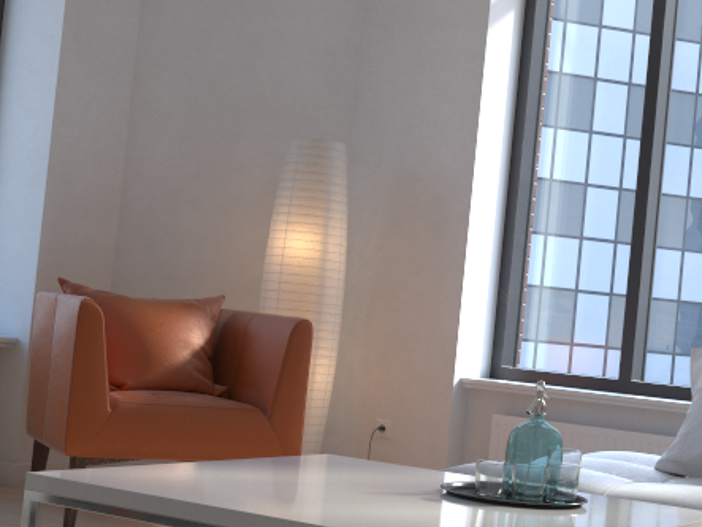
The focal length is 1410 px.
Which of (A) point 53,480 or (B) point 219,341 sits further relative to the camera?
(B) point 219,341

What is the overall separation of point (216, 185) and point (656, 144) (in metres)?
1.95

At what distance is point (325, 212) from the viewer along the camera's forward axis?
19.3 ft

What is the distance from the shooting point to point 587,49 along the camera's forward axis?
636cm

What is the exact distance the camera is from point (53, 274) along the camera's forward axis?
5897 millimetres

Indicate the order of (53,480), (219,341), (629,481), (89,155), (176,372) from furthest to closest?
(89,155) > (219,341) > (176,372) > (629,481) > (53,480)

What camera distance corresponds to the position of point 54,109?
5849 mm

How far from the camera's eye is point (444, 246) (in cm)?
613

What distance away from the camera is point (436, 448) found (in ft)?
19.9

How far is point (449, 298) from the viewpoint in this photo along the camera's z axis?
610cm

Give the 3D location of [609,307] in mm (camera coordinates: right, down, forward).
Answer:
(1150, 198, 6192)

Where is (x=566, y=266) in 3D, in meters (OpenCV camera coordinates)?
(0.98, 0.01, 6.32)

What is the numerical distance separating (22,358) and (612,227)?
2587 millimetres

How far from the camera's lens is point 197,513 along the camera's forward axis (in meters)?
2.59

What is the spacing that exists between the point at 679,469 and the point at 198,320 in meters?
2.02

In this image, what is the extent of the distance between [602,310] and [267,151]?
65.6 inches

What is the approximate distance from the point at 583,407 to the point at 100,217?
2.22 meters

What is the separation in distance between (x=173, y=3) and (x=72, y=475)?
379 centimetres

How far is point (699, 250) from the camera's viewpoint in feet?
19.7

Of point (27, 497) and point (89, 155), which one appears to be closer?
point (27, 497)

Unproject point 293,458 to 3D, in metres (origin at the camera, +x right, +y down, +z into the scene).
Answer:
(-0.14, 0.49, 3.56)

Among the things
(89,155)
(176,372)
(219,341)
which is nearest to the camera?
(176,372)

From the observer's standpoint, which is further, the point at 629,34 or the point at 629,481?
the point at 629,34
